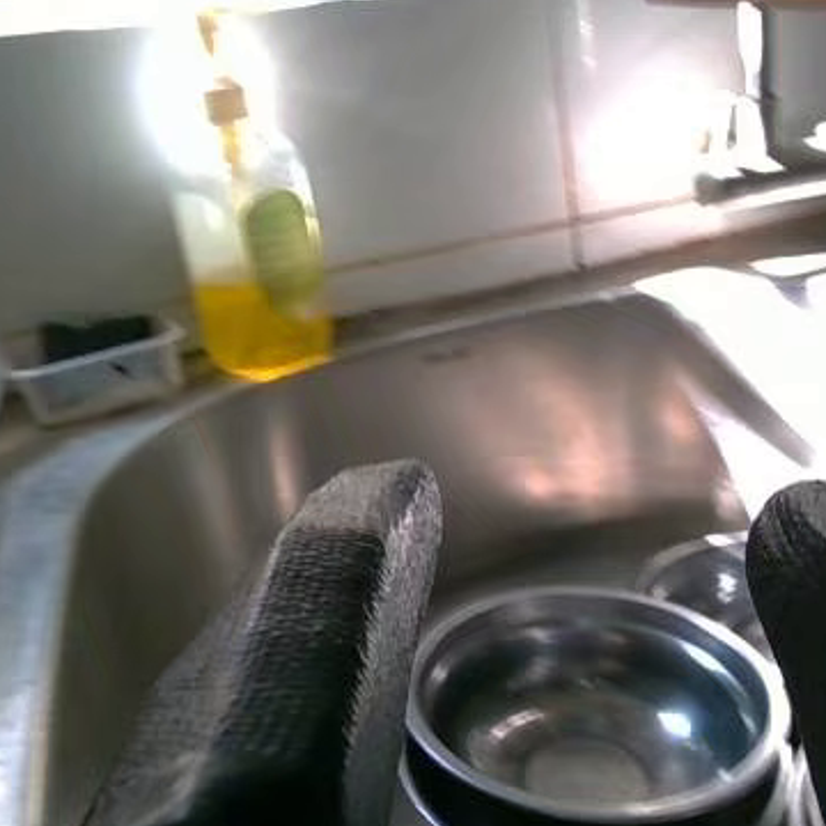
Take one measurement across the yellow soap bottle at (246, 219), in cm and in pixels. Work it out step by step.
Actual size ≈ 18.7 cm
Endpoints: (203, 15), (280, 374)
Apparent size = √((280 − 203)² + (374 − 15)²) = 367 px
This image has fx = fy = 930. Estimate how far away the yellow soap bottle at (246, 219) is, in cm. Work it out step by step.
Distance from the camera = focal length × actual size ÷ apparent size = 930 × 18.7 ÷ 367 = 47.4 cm
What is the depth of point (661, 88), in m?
0.62
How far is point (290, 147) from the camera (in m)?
0.50
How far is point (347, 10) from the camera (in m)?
0.53
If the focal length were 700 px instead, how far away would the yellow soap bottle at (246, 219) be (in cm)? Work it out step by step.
Distance from the camera = focal length × actual size ÷ apparent size = 700 × 18.7 ÷ 367 = 35.7 cm
